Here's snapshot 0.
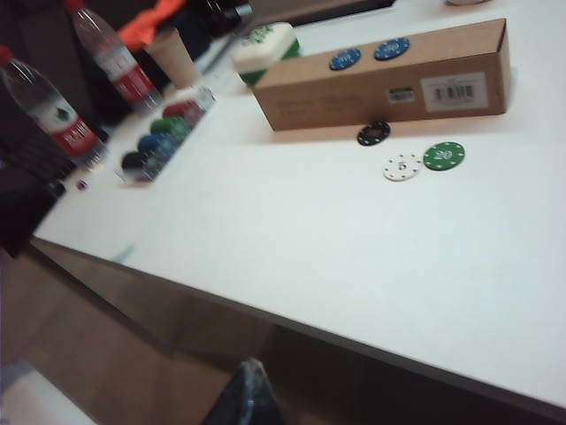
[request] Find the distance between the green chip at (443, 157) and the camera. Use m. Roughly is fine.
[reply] Close to 0.39 metres.
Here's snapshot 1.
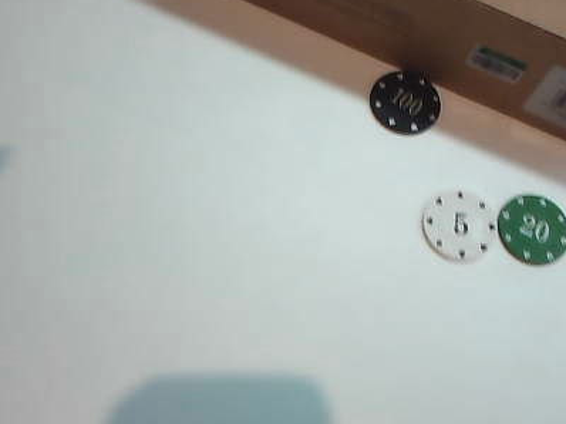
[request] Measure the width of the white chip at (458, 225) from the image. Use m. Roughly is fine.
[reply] Best guess: 0.04 metres.
